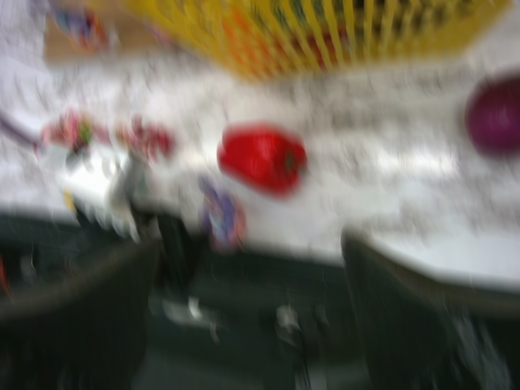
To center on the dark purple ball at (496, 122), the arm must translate right.
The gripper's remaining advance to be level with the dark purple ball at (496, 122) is 14.5 cm.
